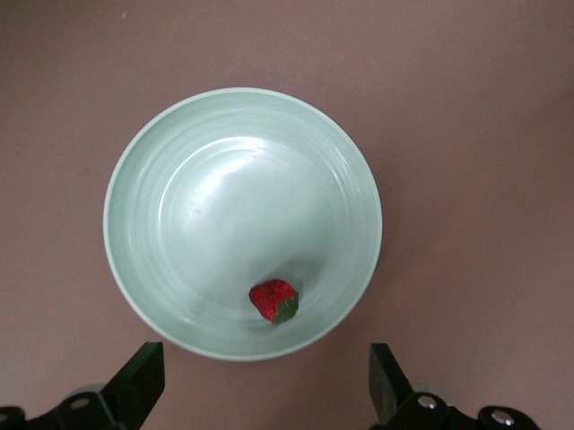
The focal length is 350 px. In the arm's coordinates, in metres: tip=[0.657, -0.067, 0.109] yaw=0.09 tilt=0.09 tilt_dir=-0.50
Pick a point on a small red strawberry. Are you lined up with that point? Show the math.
Small red strawberry: pixel (273, 297)
Going straight down, the gripper lands at: (266, 283)
Gap right in the image ≈ 0.005 m
Gap up in the image ≈ -0.008 m
Image right, in the arm's axes = (cos(yaw), sin(yaw)) = (cos(0.09), sin(0.09)) = (0.996, 0.090)
Image up, in the arm's axes = (-sin(yaw), cos(yaw)) = (-0.090, 0.996)
Move = gap right · image right + gap up · image up = 0.005 · (0.996, 0.090) + (-0.008) · (-0.090, 0.996) = (0.006, -0.008) m
New position = tip + move = (0.657, -0.067) + (0.006, -0.008) = (0.663, -0.075) m
Length of the move = √(0.006² + (-0.008)²) = 0.010 m
Lined up (within 0.02 m)? 0.010 < 0.02, so yes
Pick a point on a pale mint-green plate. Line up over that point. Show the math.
Pale mint-green plate: pixel (242, 190)
Going straight down, the gripper lands at: (266, 283)
Gap right in the image ≈ -0.016 m
Gap up in the image ≈ 0.070 m
Image right, in the arm's axes = (cos(yaw), sin(yaw)) = (cos(0.09), sin(0.09)) = (0.996, 0.090)
Image up, in the arm's axes = (-sin(yaw), cos(yaw)) = (-0.090, 0.996)
Move = gap right · image right + gap up · image up = -0.016 · (0.996, 0.090) + 0.070 · (-0.090, 0.996) = (-0.022, 0.068) m
New position = tip + move = (0.657, -0.067) + (-0.022, 0.068) = (0.635, 0.001) m
Length of the move = √((-0.022)² + 0.068²) = 0.071 m
Lined up before the move (within 0.02 m)? 0.071 ≥ 0.02, so no
